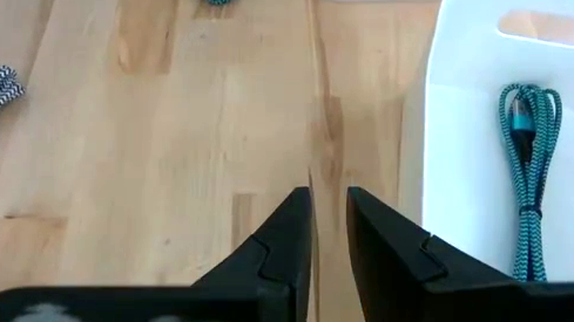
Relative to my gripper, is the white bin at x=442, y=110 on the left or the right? right
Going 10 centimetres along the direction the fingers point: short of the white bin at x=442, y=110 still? Yes.
